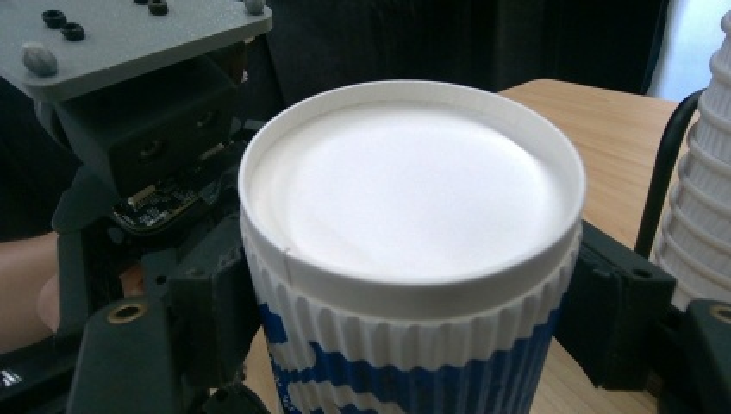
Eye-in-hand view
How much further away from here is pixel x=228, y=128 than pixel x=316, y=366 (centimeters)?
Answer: Around 6 cm, I think.
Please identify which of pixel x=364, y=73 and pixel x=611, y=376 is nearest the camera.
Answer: Pixel x=611, y=376 is the nearer one.
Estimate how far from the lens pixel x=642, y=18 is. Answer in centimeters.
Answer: About 115 cm.
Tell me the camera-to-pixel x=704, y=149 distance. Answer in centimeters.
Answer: Maybe 15 cm.
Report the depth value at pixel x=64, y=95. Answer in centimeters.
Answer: 8 cm from the camera.
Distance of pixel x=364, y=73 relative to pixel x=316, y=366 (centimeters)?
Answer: Roughly 127 cm.
